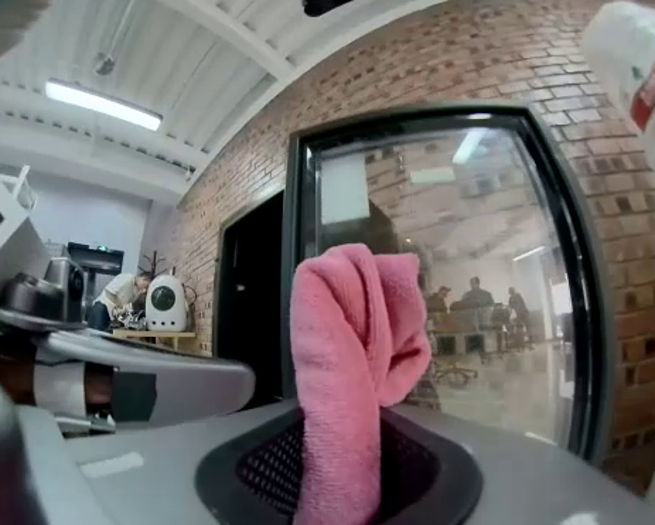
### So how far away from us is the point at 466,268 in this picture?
~20.9 centimetres.

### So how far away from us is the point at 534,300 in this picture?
~16.6 centimetres.

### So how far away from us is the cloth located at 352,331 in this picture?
~6.7 centimetres.

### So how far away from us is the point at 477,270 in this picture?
~20.3 centimetres.

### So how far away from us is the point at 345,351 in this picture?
~6.2 centimetres.

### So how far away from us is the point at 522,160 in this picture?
~20.6 centimetres.

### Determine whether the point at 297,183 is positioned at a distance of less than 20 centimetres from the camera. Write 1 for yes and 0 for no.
0

